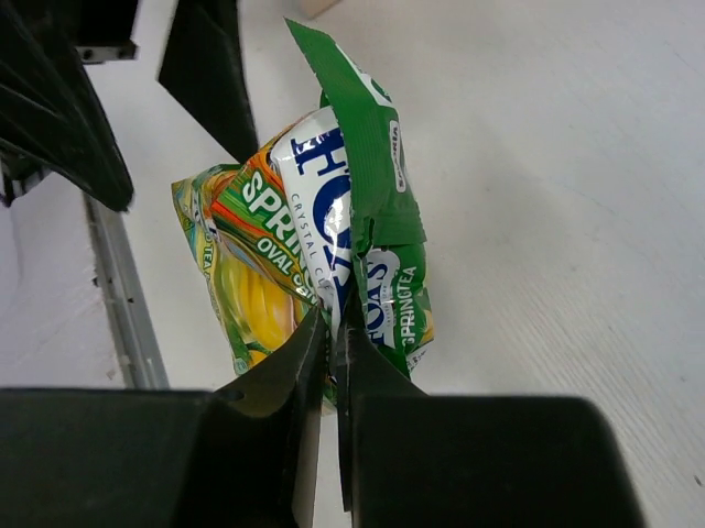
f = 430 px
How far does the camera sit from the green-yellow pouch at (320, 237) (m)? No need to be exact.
0.13m
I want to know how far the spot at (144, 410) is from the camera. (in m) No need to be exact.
0.03m
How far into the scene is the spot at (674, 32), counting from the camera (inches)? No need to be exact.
11in
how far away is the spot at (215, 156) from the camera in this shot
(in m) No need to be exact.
0.40m
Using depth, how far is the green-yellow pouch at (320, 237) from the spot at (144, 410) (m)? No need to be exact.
0.09m
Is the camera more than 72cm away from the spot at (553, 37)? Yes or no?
no
